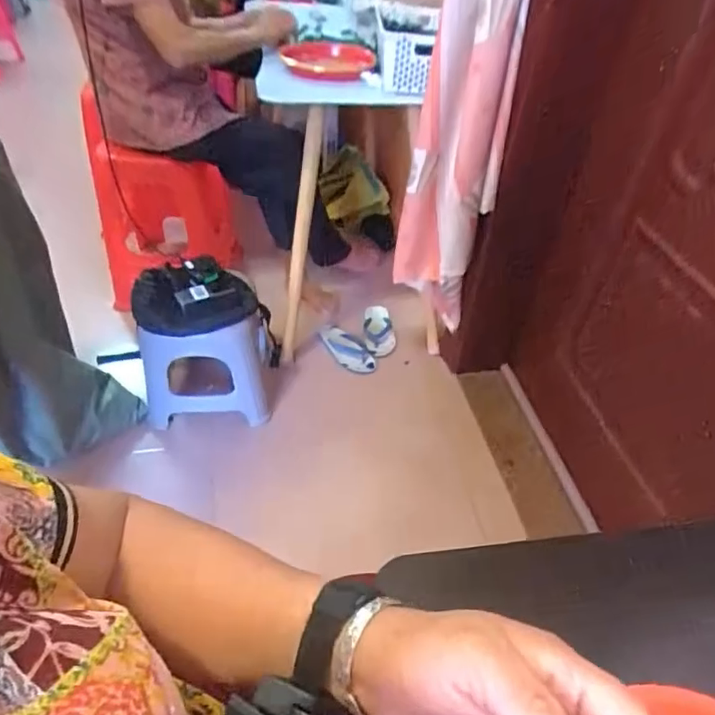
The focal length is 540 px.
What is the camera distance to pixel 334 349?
1.633 meters

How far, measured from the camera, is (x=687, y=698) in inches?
11.79

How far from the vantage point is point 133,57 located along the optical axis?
124.8cm

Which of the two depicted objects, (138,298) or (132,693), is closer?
(132,693)

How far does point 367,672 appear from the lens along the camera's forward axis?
0.778 ft

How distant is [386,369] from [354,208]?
88.3cm

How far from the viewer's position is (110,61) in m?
1.290

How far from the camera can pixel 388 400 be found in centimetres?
155.2

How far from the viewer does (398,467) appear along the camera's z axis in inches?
58.05

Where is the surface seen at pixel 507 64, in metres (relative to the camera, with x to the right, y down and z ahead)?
(0.303, -0.583, 1.117)

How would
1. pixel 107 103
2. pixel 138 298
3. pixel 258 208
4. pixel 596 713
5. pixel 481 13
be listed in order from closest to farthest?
pixel 596 713 < pixel 481 13 < pixel 138 298 < pixel 107 103 < pixel 258 208

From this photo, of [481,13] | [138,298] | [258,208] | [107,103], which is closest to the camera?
[481,13]

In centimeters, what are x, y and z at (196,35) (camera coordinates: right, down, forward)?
(-37.2, -74.2, 132.1)

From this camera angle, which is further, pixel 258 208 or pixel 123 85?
pixel 258 208

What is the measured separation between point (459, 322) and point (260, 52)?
0.823 metres

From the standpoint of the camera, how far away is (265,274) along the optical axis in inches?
74.97

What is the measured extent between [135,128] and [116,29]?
0.783 feet

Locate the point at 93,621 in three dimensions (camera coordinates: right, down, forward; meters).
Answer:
(-0.114, 0.115, 0.231)

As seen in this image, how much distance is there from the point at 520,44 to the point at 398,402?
2.914 ft

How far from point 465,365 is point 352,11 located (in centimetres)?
104.1

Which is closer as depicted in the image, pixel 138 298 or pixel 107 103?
pixel 138 298

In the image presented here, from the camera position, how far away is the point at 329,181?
7.473 ft

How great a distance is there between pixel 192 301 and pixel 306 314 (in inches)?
29.12
